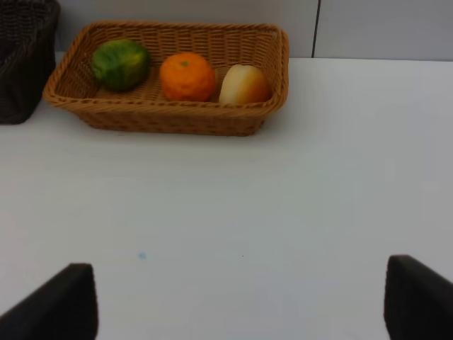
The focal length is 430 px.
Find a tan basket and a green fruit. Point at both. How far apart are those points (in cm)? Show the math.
Tan basket: at (170, 117), depth ≈ 51.6 cm
Green fruit: at (121, 64), depth ≈ 56.4 cm
Offset across the image ≈ 10.4 cm
Depth offset = 56.4 - 51.6 = 4.8 cm
Straight-line distance = sqrt(offset across the image^2 + depth offset^2) = sqrt(10.4^2 + 4.8^2) = 11.5 cm
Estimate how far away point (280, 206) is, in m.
0.472
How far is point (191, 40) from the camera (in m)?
0.624
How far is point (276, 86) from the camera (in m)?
0.523
